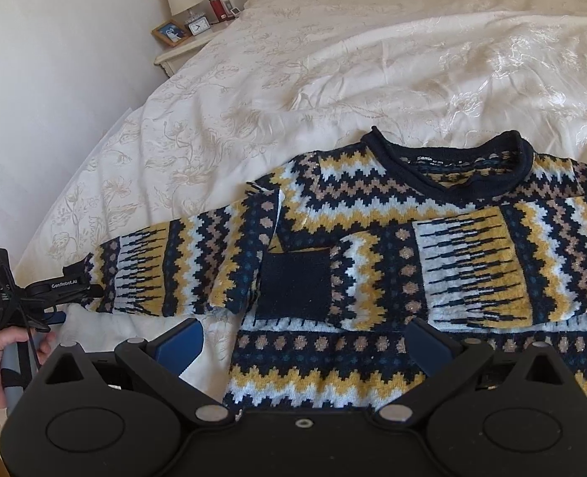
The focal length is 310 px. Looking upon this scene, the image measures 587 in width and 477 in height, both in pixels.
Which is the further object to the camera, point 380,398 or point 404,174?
point 404,174

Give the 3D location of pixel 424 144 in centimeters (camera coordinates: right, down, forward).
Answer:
(15.7, -11.5, 34.1)

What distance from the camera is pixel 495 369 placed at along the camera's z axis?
0.07 metres

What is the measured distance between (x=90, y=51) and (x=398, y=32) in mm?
1417

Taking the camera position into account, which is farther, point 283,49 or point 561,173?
point 283,49

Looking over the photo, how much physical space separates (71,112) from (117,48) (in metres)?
0.45

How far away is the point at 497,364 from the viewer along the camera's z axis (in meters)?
0.07

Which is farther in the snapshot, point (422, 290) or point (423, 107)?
point (423, 107)

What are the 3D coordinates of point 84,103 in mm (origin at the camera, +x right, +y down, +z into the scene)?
(-994, -645, 1126)

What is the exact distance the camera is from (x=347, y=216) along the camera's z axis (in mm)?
309

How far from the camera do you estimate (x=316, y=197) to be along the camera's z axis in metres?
0.33

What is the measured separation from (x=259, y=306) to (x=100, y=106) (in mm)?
1496

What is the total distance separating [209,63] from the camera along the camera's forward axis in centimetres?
73.5

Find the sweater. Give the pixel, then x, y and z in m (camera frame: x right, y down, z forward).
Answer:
(427,210), at (0.129, -0.028, 0.281)

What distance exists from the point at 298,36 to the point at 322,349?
75.8 centimetres

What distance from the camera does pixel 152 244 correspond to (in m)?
0.35

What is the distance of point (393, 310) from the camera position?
0.767 feet

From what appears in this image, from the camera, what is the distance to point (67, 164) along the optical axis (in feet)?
3.63
